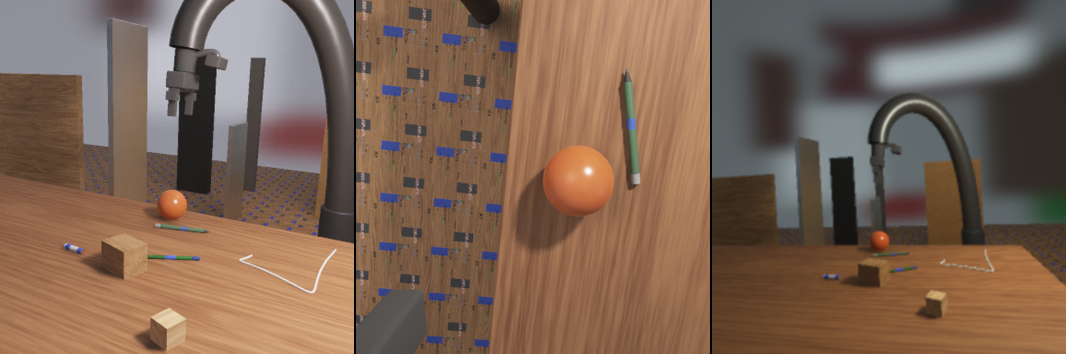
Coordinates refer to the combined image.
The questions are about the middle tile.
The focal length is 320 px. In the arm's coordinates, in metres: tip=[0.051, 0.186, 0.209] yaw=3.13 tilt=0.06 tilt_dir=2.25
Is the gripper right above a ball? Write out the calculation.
Ball: at (578, 181)
Going straight down, the gripper lands at: (550, 182)
Gap right in the image ≈ 0.023 m
Gap up in the image ≈ 0.003 m
Image right, in the arm's axes = (cos(yaw), sin(yaw)) = (cos(3.13), sin(3.13)) = (-1.000, 0.012)
Image up, in the arm's axes = (-sin(yaw), cos(yaw)) = (-0.012, -1.000)
Move = gap right × image right + gap up × image up = 0.023 × (-1.000, 0.012) + 0.003 × (-0.012, -1.000) = (-0.023, -0.003) m
New position = tip + move = (0.051, 0.186) + (-0.023, -0.003) = (0.028, 0.183) m
Length of the move = √((-0.023)² + (-0.003)²) = 0.023 m
Lined up (within 0.02 m)? 0.023 ≥ 0.02, so no
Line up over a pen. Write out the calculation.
Pen: at (631, 129)
Going straight down, the gripper lands at: (550, 182)
Gap right in the image ≈ 0.084 m
Gap up in the image ≈ 0.041 m
Image right, in the arm's axes = (cos(yaw), sin(yaw)) = (cos(3.13), sin(3.13)) = (-1.000, 0.012)
Image up, in the arm's axes = (-sin(yaw), cos(yaw)) = (-0.012, -1.000)
Move = gap right × image right + gap up × image up = 0.084 × (-1.000, 0.012) + 0.041 × (-0.012, -1.000) = (-0.084, -0.040) m
New position = tip + move = (0.051, 0.186) + (-0.084, -0.040) = (-0.033, 0.146) m
Length of the move = √((-0.084)² + (-0.040)²) = 0.093 m
Lined up before moving (within 0.02 m)? 0.093 ≥ 0.02, so no
